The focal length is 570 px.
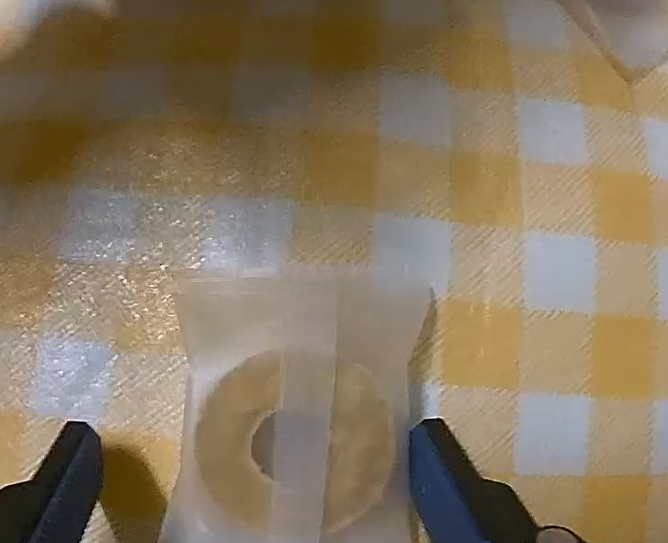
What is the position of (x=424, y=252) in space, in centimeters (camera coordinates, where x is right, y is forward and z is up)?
(2.2, 13.4, 0.5)

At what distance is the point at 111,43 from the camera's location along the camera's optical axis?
0.151 meters

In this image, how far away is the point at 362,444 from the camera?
0.122 meters

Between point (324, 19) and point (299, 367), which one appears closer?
point (299, 367)

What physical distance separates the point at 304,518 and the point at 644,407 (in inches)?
3.45

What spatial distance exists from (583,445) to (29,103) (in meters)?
0.176

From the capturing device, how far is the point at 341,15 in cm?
15.3

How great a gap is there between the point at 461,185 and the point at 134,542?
0.383ft

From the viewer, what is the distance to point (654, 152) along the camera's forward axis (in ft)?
0.470

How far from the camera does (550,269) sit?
0.439 feet

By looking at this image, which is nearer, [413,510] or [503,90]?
[413,510]

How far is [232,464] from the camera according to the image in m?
0.121

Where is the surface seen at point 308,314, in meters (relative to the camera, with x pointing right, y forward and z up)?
(-0.006, 0.130, -0.010)

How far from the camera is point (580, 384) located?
12.7 centimetres

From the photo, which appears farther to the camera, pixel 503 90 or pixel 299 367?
pixel 503 90

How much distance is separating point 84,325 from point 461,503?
95 mm

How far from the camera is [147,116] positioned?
14.4 centimetres

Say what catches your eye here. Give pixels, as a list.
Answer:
- yellow ring (296,444)
